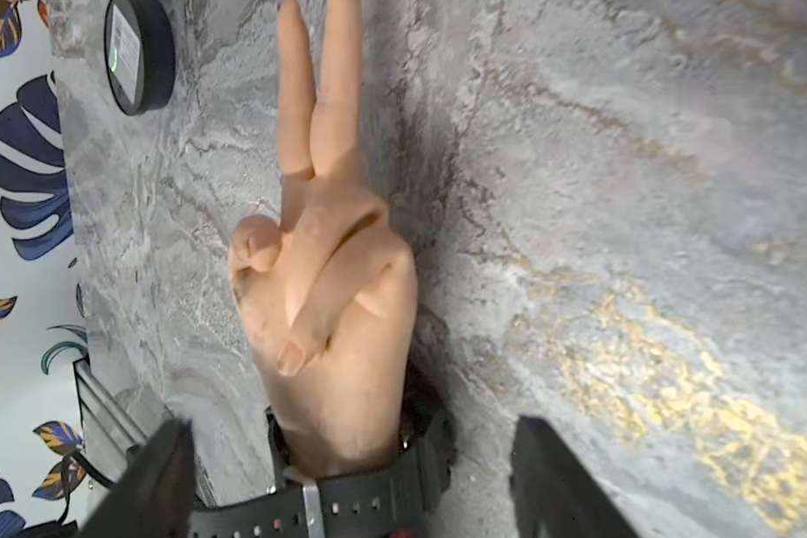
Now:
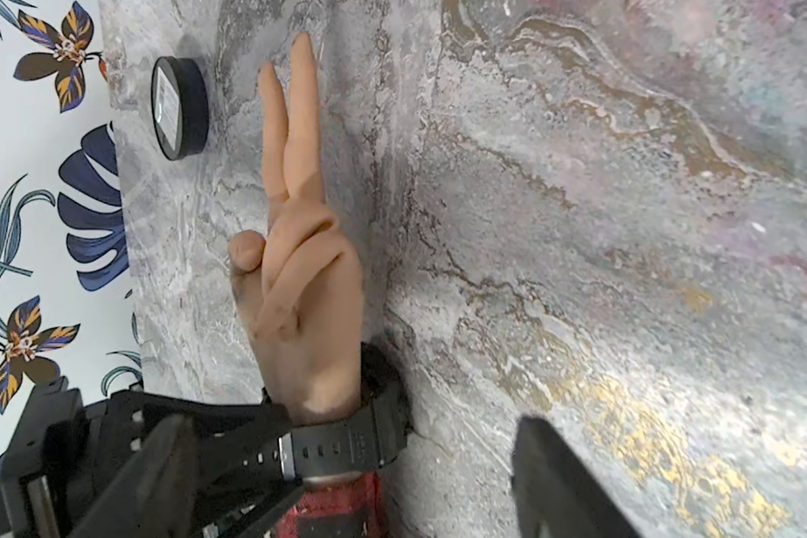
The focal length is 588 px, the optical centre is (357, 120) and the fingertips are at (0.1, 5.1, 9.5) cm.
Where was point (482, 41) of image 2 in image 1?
out of view
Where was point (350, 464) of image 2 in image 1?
[390, 522]
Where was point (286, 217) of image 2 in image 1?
[319, 206]
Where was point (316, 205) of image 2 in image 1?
[356, 190]
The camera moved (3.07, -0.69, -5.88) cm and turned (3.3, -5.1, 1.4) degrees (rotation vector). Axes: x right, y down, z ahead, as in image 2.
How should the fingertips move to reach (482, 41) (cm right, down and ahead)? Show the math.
Match in image 1: out of view, so can't triangulate
Estimated depth ≈ 22.7 cm
Right of the camera ≈ 4.8 cm
Down from the camera ≈ -2.8 cm
Offset = (right, down, depth) - fingertips = (4.8, -2.8, 22.7) - (0.1, 5.1, 9.5) = (4.7, -7.9, 13.2) cm
Between the fingers? no
